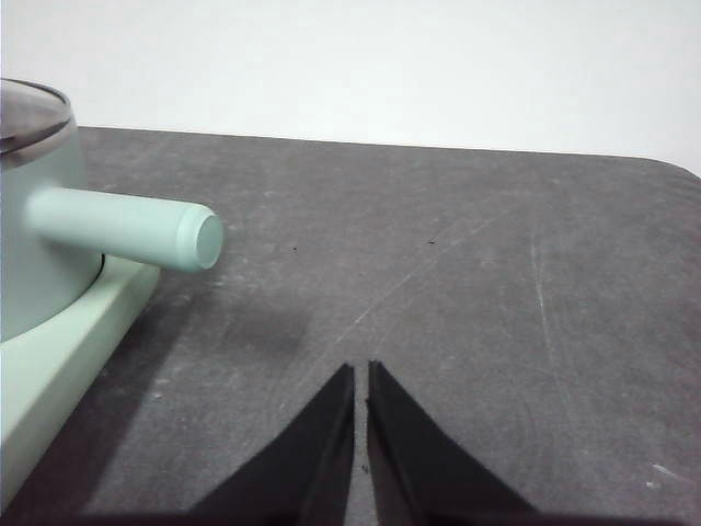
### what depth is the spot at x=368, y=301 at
Looks like 377 mm.

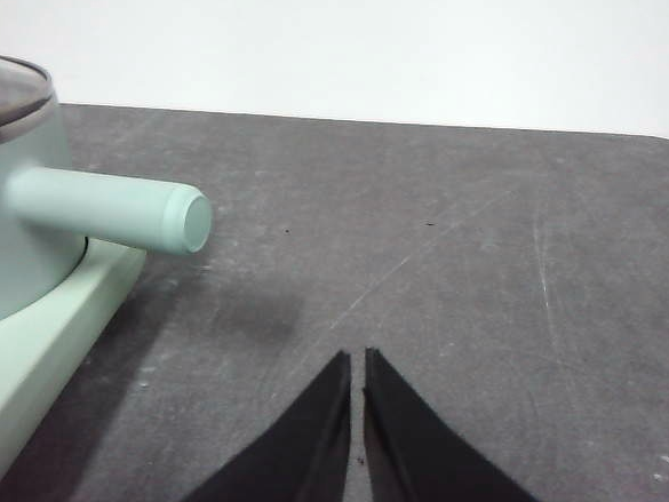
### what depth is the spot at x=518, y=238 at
Looks like 444 mm.

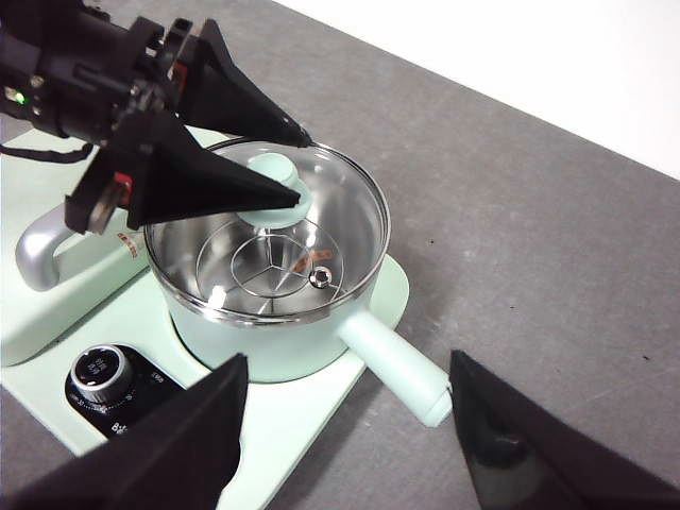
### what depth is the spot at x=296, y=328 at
Looks like 285 mm.

